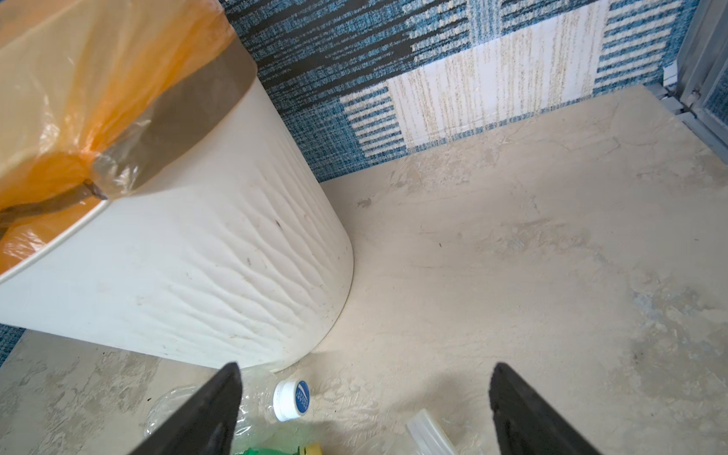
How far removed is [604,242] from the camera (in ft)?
0.897

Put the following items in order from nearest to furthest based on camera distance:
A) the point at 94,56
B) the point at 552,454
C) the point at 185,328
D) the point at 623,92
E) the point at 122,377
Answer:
1. the point at 552,454
2. the point at 94,56
3. the point at 185,328
4. the point at 623,92
5. the point at 122,377

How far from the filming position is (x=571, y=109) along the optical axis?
0.370m

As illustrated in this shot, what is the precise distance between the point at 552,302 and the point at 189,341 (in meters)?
0.311

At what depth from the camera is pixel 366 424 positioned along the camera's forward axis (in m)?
0.268

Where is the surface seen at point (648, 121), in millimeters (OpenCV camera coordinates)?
(324, -114, 323)

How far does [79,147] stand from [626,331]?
0.368m

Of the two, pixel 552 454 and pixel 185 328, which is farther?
pixel 185 328

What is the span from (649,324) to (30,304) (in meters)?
0.415

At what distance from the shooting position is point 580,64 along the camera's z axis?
35.3 centimetres

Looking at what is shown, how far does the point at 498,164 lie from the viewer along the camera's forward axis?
1.203 ft

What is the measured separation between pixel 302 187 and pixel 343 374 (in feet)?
0.603

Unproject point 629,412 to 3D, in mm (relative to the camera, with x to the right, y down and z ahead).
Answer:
(192, 125, 209)

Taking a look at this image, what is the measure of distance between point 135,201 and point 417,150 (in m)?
0.376

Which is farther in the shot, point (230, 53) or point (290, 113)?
point (290, 113)

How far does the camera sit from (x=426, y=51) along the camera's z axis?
351 millimetres

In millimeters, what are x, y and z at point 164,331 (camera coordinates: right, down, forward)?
(-143, 69, 209)

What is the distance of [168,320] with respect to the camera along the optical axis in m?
0.203

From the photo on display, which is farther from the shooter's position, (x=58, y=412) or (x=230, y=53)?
(x=58, y=412)

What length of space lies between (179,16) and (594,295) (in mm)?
354

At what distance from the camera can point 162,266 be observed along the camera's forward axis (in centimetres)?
17.4

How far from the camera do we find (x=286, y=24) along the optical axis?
1.103 feet

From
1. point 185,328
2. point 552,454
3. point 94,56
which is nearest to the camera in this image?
point 552,454
